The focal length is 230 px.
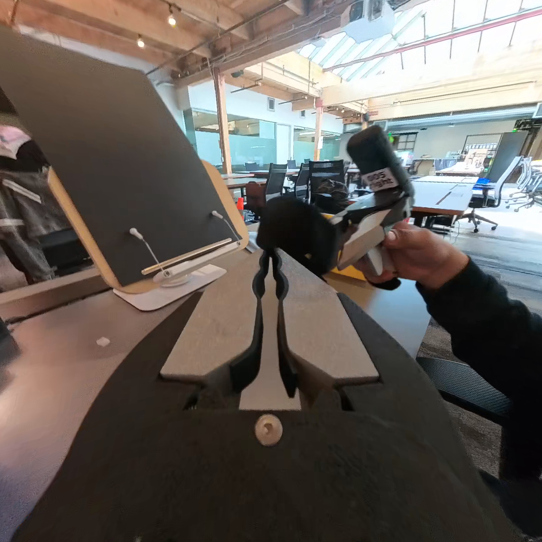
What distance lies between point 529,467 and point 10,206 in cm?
209.2

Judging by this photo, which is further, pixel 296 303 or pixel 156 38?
pixel 156 38

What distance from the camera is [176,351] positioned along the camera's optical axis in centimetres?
7.1

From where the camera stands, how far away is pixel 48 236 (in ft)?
4.68

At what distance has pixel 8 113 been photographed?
4259 millimetres

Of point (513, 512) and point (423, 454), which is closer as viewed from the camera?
point (423, 454)

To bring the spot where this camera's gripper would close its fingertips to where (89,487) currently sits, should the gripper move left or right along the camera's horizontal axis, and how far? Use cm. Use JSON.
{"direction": "left", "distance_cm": 3.3}

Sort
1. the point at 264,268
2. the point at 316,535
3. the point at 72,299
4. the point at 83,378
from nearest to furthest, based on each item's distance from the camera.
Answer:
1. the point at 316,535
2. the point at 264,268
3. the point at 83,378
4. the point at 72,299

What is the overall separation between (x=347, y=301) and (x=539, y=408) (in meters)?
0.44

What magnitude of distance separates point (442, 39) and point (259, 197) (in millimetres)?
4964

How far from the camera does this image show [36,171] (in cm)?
139.1

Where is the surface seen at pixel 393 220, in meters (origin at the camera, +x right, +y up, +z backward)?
(0.126, 0.052, -0.235)

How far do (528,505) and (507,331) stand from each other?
181 millimetres

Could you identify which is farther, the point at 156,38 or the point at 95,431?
the point at 156,38

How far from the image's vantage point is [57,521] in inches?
1.53

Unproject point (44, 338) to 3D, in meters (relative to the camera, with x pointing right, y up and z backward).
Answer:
(-0.380, -0.113, -0.381)

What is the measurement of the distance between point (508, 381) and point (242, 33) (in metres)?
6.18

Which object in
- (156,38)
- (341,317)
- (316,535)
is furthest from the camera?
(156,38)

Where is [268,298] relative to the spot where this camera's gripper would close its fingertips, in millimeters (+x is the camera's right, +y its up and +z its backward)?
(-4, -73, -332)

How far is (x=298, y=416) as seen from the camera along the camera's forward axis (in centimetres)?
5.2

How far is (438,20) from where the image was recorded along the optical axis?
13.809 ft

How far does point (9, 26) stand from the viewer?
371.5 centimetres

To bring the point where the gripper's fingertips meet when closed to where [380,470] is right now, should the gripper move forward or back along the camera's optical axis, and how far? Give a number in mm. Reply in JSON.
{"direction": "back", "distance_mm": 109}

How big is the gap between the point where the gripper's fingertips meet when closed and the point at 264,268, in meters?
0.04

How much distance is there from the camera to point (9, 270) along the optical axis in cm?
225.7

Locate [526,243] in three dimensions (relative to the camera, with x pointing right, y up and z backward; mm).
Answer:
(3346, 357, -2984)

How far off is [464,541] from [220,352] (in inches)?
2.40
